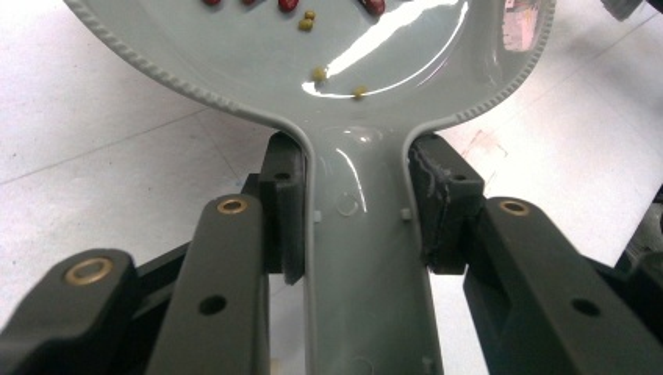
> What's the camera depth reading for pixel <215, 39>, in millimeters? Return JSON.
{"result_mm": 111}
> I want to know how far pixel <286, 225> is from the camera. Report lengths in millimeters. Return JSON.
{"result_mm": 80}
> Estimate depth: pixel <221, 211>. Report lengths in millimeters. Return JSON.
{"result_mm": 75}
